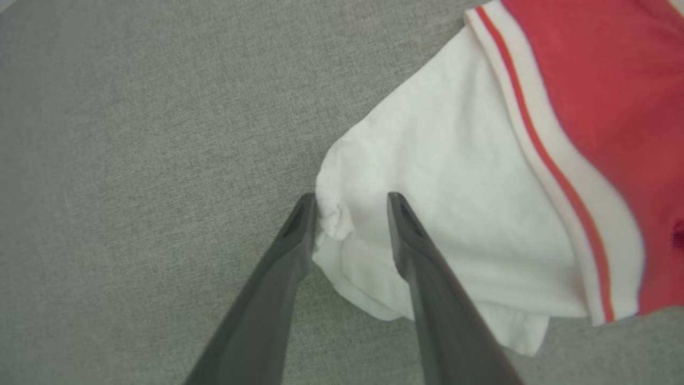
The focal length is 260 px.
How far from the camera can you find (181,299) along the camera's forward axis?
128 millimetres

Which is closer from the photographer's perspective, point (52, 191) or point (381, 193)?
point (381, 193)

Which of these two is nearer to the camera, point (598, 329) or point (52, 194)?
point (598, 329)

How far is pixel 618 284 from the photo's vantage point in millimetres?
101

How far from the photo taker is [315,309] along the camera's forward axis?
121 mm

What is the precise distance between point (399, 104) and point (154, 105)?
12.4 cm

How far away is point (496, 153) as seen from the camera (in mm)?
113

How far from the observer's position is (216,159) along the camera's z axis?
0.127 m

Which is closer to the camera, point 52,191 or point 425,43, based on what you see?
point 425,43

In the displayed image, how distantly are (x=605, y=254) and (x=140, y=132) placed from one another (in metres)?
0.222

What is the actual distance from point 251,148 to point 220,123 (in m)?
0.021

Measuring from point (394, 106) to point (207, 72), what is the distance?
0.095 meters

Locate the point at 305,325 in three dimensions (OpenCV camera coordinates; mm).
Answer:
(-16, 67, 121)

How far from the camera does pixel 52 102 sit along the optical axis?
142 millimetres

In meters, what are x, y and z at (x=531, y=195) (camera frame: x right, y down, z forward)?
(0.082, 0.005, 0.110)

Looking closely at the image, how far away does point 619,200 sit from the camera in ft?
0.337

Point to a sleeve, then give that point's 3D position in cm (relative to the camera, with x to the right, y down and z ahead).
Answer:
(443, 213), at (4.4, 1.3, 11.2)

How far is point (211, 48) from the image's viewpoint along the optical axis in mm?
130
